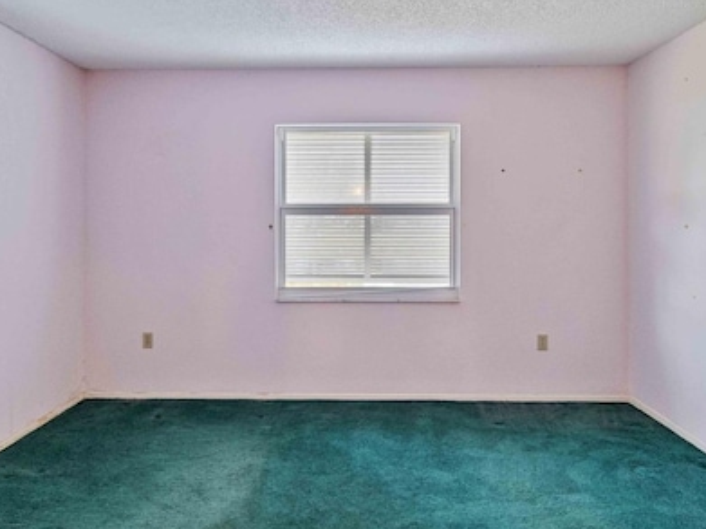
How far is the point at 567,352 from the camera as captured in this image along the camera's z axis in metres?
3.71

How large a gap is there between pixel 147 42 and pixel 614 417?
12.1 ft

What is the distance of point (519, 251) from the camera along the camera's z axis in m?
3.67

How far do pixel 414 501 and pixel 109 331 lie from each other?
2.49m

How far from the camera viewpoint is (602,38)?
2998 millimetres

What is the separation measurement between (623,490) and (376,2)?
2572mm

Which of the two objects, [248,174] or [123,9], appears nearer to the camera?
[123,9]

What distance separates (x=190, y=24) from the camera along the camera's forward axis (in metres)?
2.74

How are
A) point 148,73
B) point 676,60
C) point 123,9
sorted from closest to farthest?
1. point 123,9
2. point 676,60
3. point 148,73

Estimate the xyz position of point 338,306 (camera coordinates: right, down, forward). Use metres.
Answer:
(-0.10, 0.28, 3.73)

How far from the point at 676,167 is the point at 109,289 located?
149 inches

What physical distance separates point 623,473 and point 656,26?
7.77 ft

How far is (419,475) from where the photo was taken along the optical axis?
264 centimetres

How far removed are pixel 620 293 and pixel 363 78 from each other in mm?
2333

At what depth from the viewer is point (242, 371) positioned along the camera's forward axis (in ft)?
12.3

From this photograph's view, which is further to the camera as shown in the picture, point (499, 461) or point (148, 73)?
point (148, 73)

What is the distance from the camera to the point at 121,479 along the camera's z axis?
8.54 ft

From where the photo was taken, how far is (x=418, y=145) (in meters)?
3.69

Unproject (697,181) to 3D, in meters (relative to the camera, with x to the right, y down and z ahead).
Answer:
(1.92, -0.47, 2.91)

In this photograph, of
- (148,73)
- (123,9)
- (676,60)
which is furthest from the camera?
(148,73)

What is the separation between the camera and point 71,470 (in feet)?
8.81

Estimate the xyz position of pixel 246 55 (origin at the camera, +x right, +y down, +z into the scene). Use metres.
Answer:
(-0.67, -1.33, 3.26)

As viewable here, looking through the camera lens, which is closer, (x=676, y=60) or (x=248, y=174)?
(x=676, y=60)
